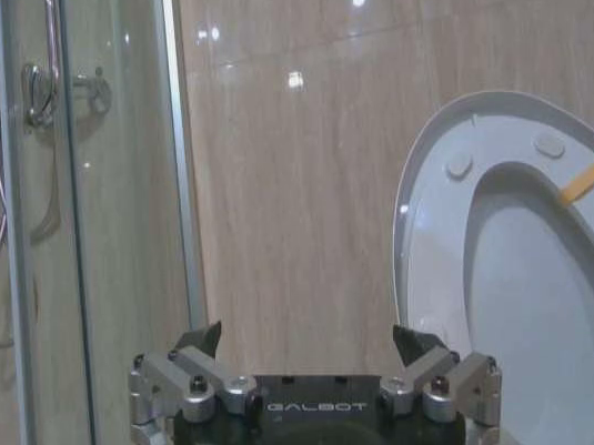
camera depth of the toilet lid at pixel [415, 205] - 22.0 in
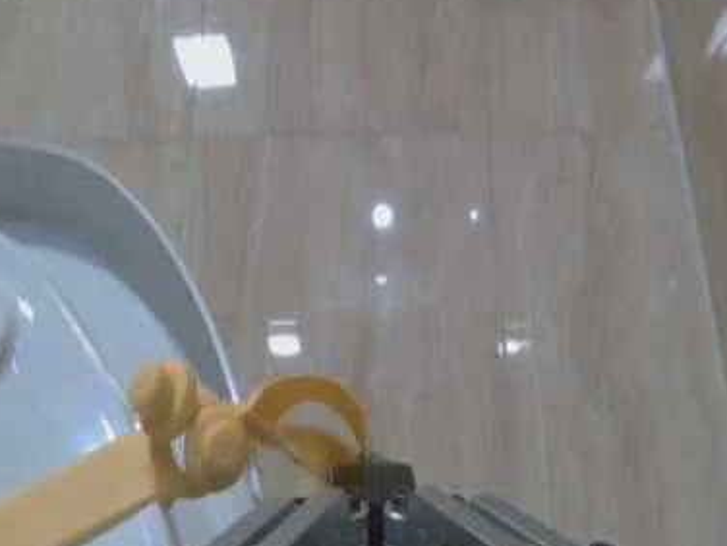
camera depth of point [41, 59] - 30.9 in
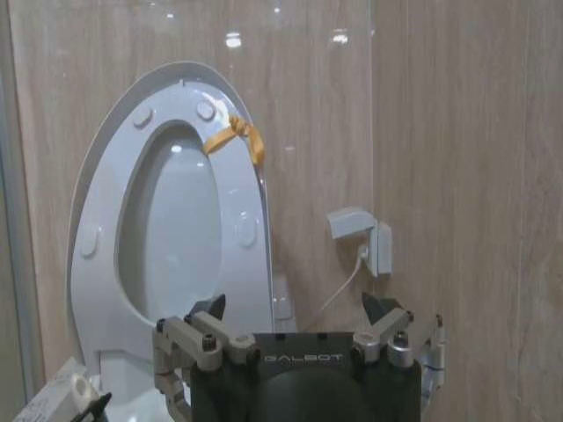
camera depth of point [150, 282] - 22.1 in
